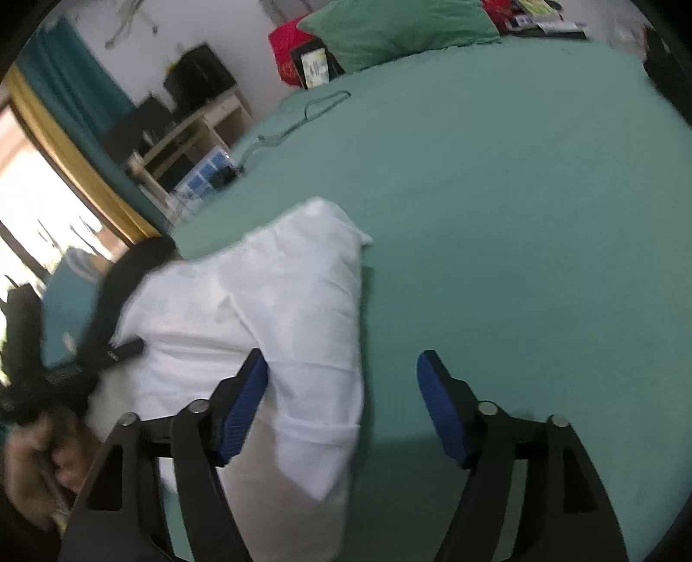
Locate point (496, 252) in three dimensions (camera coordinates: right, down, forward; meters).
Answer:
(0.089, -0.020, 0.138)

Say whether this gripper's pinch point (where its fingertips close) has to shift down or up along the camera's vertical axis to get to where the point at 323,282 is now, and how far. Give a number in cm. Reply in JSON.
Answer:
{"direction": "up", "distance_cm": 3.8}

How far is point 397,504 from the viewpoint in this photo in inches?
3.48

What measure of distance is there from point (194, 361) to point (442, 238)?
181 millimetres

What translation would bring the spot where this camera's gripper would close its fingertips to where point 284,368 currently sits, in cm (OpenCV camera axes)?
(-2.7, -0.1, -1.9)

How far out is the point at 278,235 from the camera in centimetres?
16.7

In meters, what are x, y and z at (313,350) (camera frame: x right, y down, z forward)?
(-0.014, 0.028, 0.115)

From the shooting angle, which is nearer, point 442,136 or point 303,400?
point 303,400

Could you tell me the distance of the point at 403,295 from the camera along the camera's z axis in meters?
0.153

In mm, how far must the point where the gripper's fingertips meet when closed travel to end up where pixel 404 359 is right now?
29

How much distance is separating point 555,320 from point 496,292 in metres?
0.037

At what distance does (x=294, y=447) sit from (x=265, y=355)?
44 mm

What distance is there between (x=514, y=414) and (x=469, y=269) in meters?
0.084

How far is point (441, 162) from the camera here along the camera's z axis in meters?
0.209

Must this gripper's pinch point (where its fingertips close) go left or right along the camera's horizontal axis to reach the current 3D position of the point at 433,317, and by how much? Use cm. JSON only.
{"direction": "right", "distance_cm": 4.6}

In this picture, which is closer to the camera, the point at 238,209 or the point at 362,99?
the point at 238,209

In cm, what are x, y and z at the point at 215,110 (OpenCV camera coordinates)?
(-81.2, -111.0, 125.5)

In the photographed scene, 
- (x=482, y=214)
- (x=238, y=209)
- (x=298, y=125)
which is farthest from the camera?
(x=298, y=125)

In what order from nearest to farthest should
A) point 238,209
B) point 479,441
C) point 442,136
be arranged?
point 479,441 < point 442,136 < point 238,209

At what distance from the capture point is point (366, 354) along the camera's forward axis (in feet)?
0.470

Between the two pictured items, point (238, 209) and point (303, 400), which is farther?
point (238, 209)

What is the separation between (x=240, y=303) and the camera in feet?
0.460

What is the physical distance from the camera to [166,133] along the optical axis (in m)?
1.250

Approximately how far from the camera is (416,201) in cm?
19.5

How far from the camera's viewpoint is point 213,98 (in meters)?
1.237

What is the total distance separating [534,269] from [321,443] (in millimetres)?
139

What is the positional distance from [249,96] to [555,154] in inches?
78.69
